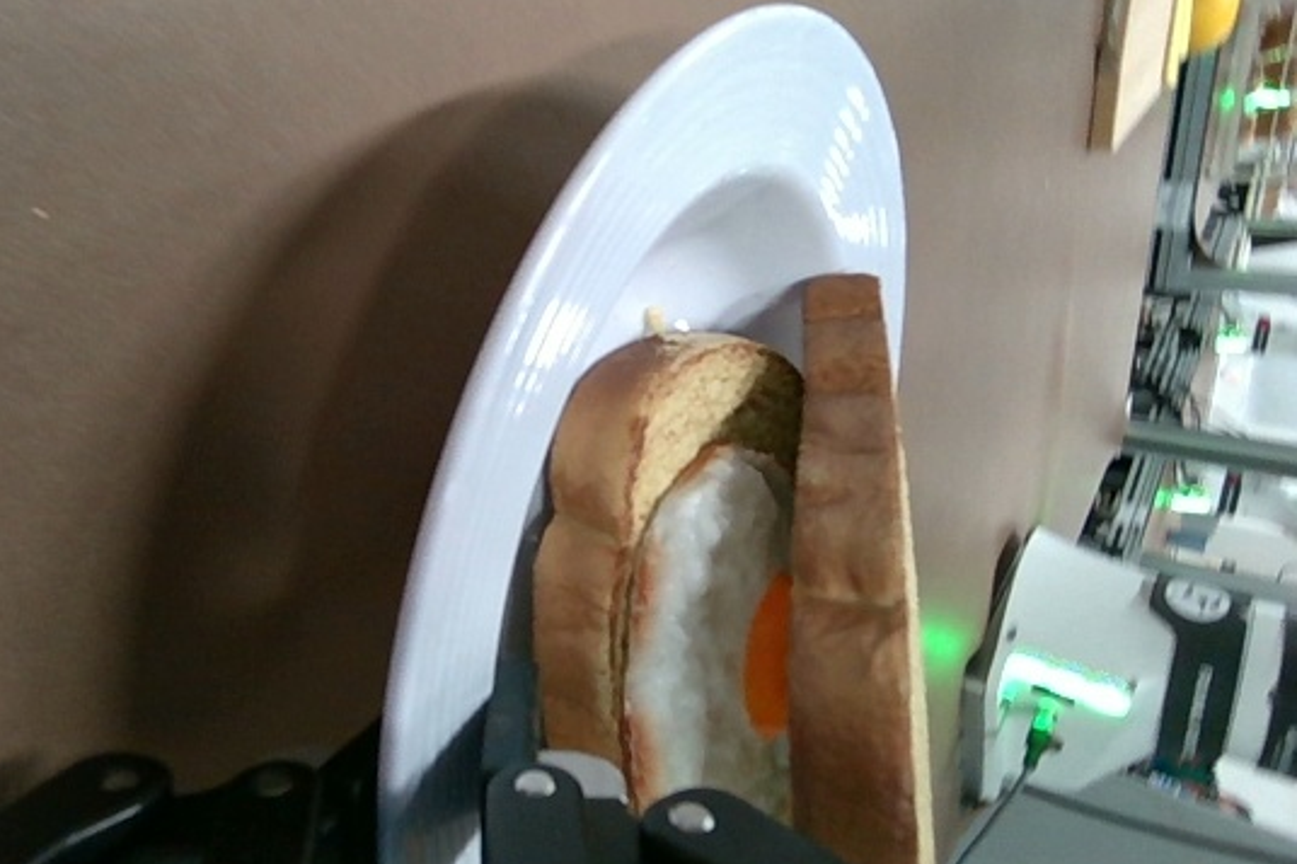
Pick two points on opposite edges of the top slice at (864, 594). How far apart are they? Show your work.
Physical span: about 2.1 cm
Endpoints: (792, 599), (915, 592)
Apparent span = sqrt((915 - 792)^2 + (599 - 592)^2) = 123 px
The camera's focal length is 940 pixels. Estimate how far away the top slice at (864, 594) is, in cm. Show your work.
Depth = focal length * physical span / apparent span = 940 * 2.1 / 123 = 16.0 cm
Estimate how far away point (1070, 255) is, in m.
0.71
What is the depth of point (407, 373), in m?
0.17
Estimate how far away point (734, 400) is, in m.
0.19
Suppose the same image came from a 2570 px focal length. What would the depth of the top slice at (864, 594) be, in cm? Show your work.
Depth = focal length * physical span / apparent span = 2570 * 2.1 / 123 = 43.9 cm
